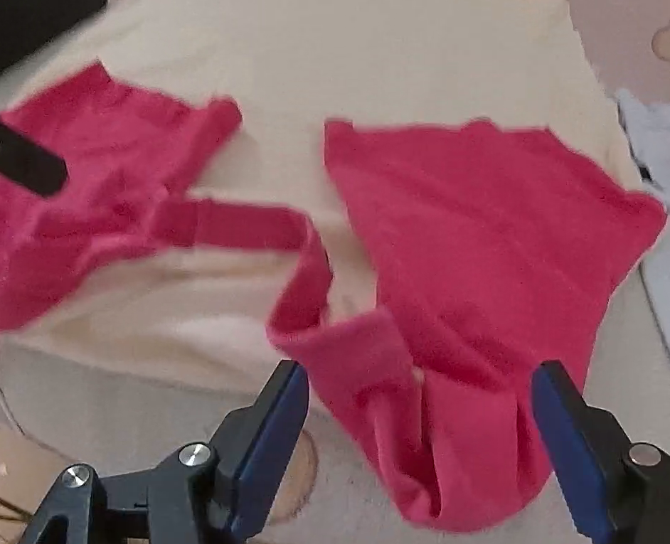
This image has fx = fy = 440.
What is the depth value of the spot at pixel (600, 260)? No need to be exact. Estimated at 0.23 m.
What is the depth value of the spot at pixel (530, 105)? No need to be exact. I'd estimate 0.31 m.
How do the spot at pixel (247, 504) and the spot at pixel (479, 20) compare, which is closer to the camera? The nearer one is the spot at pixel (247, 504).
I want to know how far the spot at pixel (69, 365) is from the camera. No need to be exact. That's 0.19 m.
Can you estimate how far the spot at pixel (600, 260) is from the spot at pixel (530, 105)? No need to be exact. The distance is about 0.15 m.
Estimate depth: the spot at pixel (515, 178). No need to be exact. 0.27 m, roughly.
